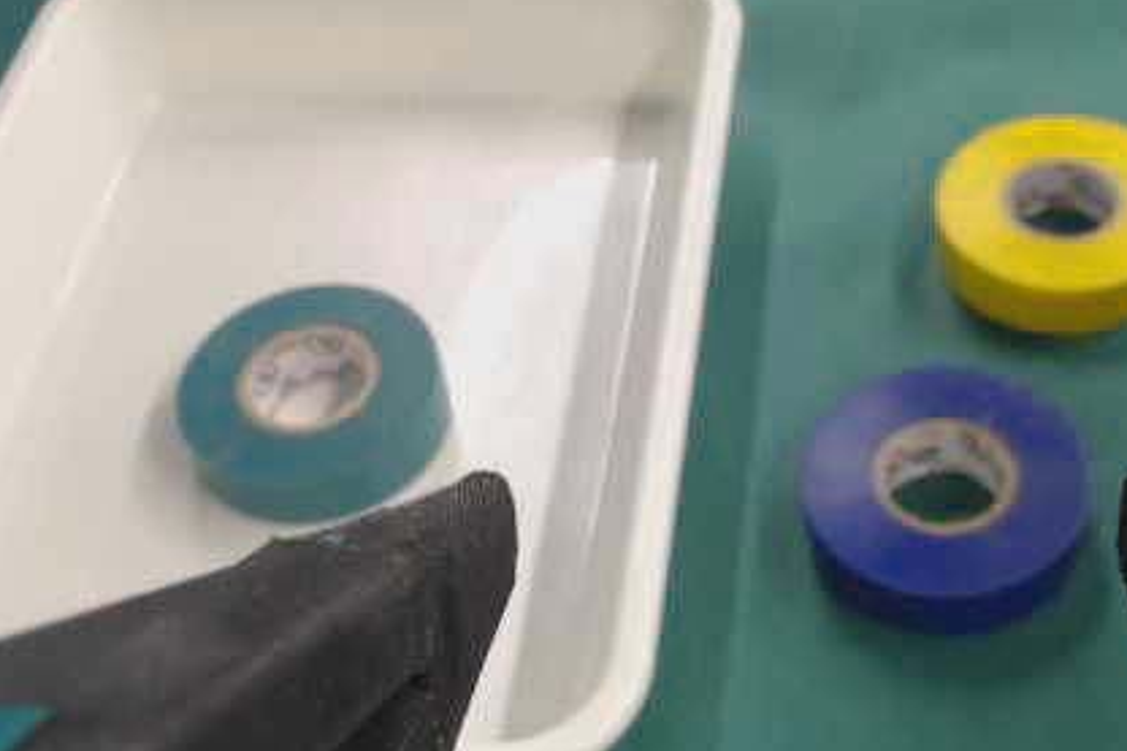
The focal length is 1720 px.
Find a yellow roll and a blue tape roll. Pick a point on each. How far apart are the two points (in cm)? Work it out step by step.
Yellow roll: pixel (1066, 215), depth ≈ 52.5 cm
Blue tape roll: pixel (933, 576), depth ≈ 42.7 cm
Gap in the image plane ≈ 11.3 cm
Depth gap = 52.5 - 42.7 = 9.8 cm
Total distance = √(gap in the image plane² + depth gap²) = √(11.3² + 9.8²) = 15.0 cm
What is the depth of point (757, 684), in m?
0.430
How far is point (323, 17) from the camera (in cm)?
56.4
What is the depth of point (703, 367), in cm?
49.7
